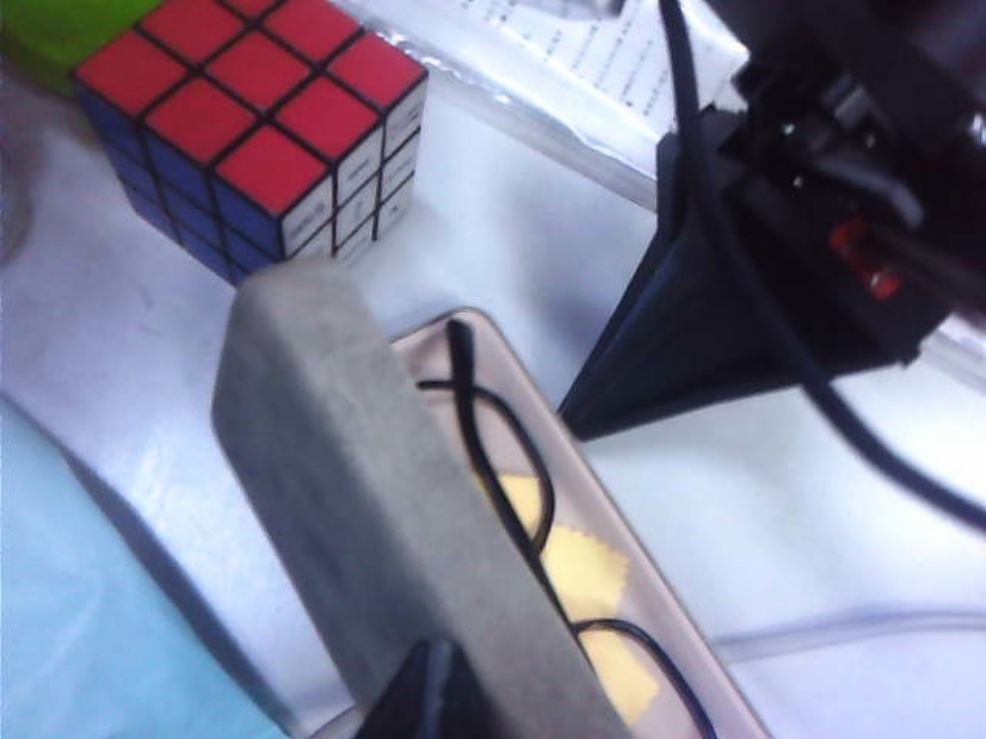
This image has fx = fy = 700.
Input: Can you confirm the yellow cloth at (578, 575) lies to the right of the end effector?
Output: yes
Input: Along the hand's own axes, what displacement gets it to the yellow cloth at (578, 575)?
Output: right by 0.028 m, down by 0.063 m, forward by 0.077 m
